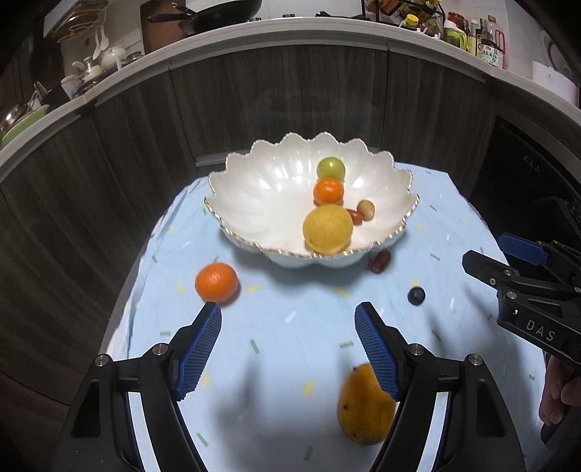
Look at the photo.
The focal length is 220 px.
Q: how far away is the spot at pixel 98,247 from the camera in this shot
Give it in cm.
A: 59.7 centimetres
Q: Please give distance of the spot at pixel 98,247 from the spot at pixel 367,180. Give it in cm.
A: 86.8 centimetres
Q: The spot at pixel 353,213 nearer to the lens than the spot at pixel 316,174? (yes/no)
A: yes
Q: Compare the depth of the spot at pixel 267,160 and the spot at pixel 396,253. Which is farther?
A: the spot at pixel 267,160
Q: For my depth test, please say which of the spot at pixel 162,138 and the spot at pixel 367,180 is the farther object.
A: the spot at pixel 162,138
